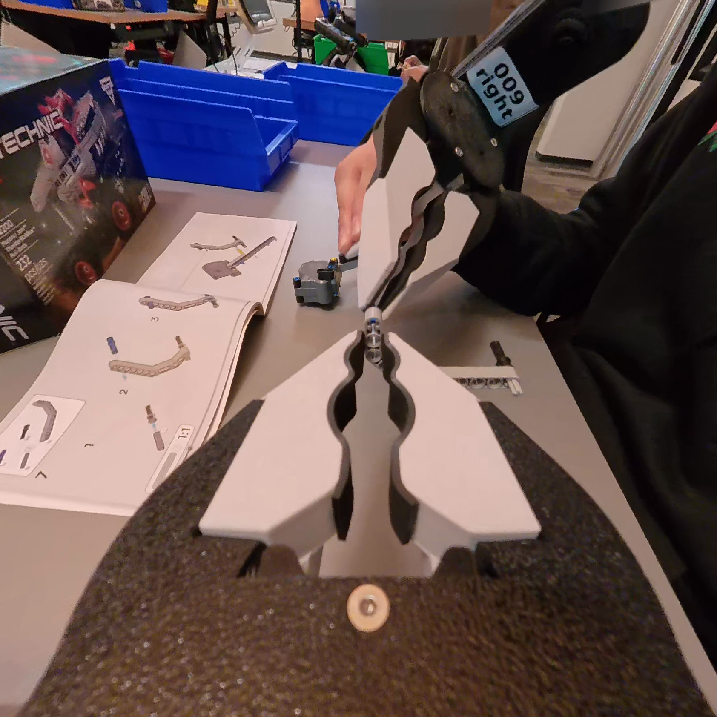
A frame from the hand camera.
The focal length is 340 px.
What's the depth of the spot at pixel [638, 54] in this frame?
about 286.9 cm
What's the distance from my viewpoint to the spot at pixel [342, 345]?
about 12.3 cm
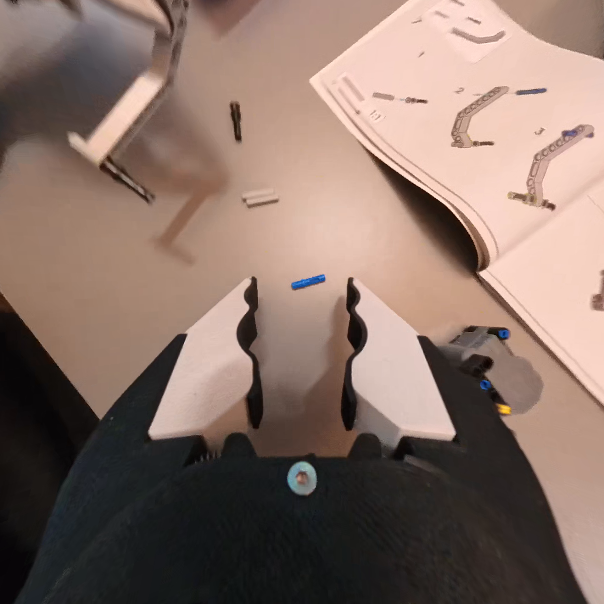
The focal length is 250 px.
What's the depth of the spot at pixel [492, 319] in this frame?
about 17.1 cm
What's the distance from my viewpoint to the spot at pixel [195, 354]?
about 8.3 cm
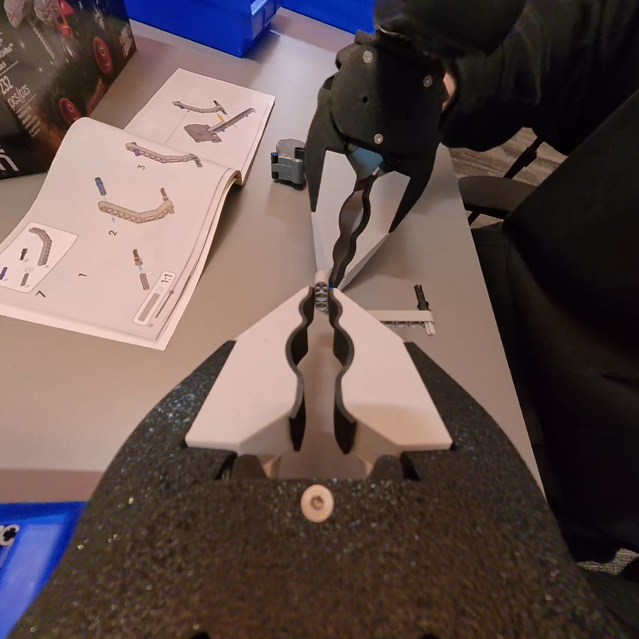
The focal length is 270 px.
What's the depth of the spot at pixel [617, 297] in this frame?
about 19.8 cm
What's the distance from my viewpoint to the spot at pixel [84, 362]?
about 16.8 cm
